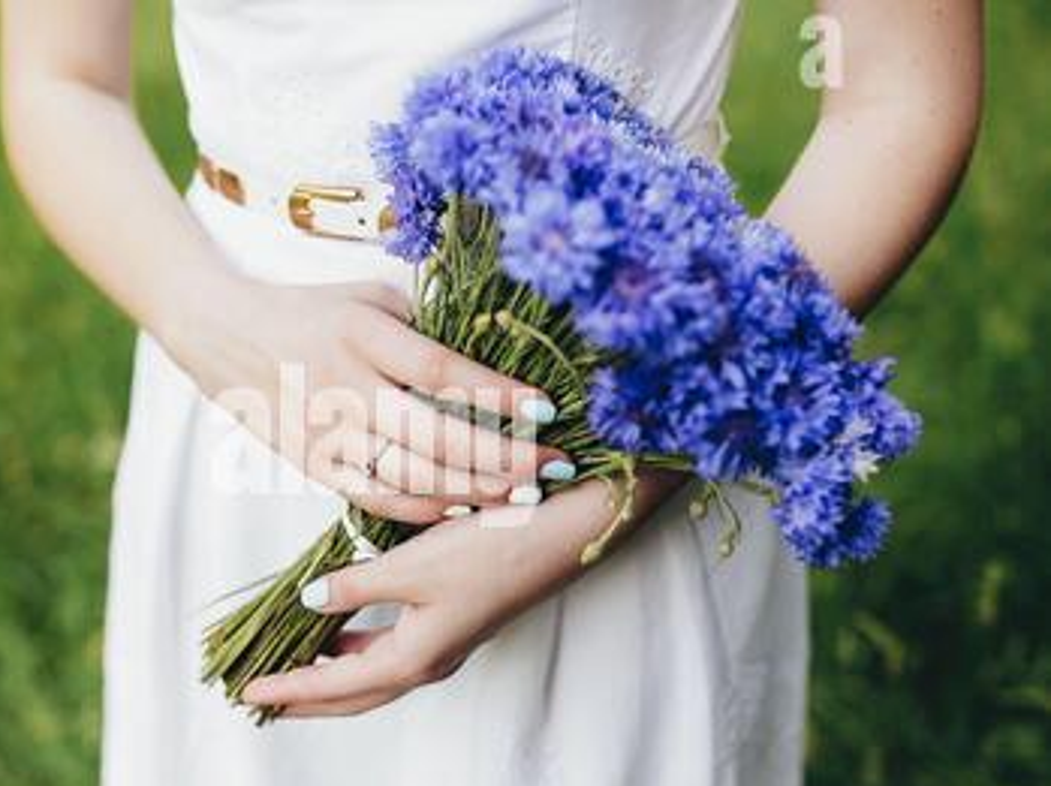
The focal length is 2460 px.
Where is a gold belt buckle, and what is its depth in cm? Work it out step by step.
Location: (335, 197)
Endpoints: (290, 200), (389, 224)
Span in pixels = √((389 − 290)² + (224 − 200)²) = 102 px
Actual span ≈ 4.9 cm
Distance = focal length × actual span / span in pixels = 2460 × 4.9 / 102 = 118.2 cm
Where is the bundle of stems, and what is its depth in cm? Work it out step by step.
Location: (498, 344)
Endpoints: (233, 700), (558, 308)
Span in pixels = √((558 − 233)² + (700 − 308)²) = 509 px
Actual span ≈ 21.7 cm
Distance = focal length × actual span / span in pixels = 2460 × 21.7 / 509 = 104.9 cm
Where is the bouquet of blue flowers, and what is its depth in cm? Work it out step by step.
Location: (609, 326)
Endpoints: (392, 248), (916, 423)
Span in pixels = √((916 − 392)² + (423 − 248)²) = 552 px
Actual span ≈ 21.9 cm
Distance = focal length × actual span / span in pixels = 2460 × 21.9 / 552 = 97.6 cm
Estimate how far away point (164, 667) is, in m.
1.29
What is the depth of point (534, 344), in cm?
104.0
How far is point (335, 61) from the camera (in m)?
1.14
